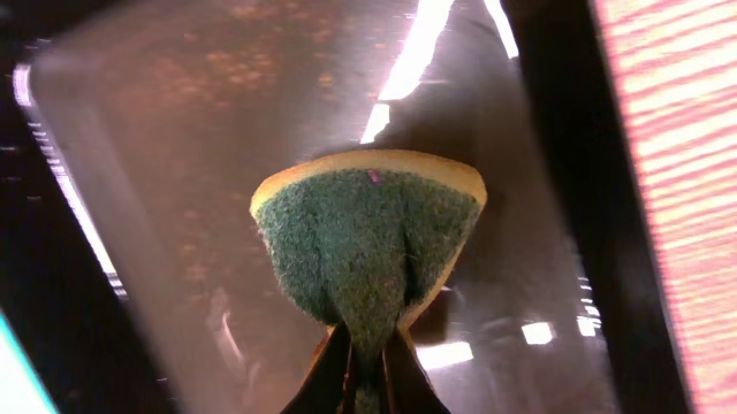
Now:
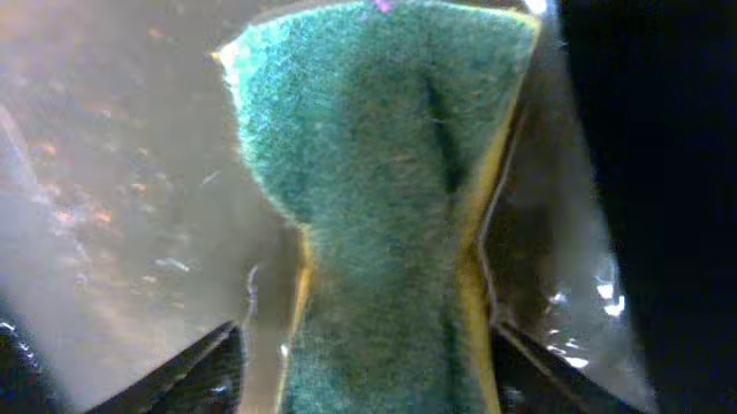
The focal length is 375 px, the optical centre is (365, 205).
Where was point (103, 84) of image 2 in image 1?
[235, 177]
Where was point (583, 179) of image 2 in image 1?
[566, 249]
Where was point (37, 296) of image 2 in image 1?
[169, 322]
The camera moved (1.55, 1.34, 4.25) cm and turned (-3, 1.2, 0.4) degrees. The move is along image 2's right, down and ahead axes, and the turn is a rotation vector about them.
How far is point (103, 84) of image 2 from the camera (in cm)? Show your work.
In image 1: (235, 177)
Lens distortion: small
Without the rotation = (235, 177) rotated by (3, -1.2, -0.4) degrees = (225, 158)
Shift in x = 225 - 103 = 122 px
Pixels from centre = 225 - 365 = -140 px
Depth = (focal length * move right - pixels from centre * move ahead) / shift = (375 * 1.55 - (-140) * 4.25) / 122 = (581.25 - (-595)) / 122 = 1176.25 / 122 = 9.6 cm
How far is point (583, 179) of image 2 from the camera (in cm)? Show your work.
In image 1: (566, 249)
Lens distortion: small
Without the rotation = (566, 249) rotated by (3, -1.2, -0.4) degrees = (555, 227)
Shift in y = 227 - 179 = 48 px
Pixels from centre = 227 - 205 = 22 px
Depth = (focal length * move down - pixels from centre * move ahead) / shift = (375 * 1.34 - 22 * 4.25) / 48 = (502.5 - 93.5) / 48 = 409 / 48 = 8.5 cm
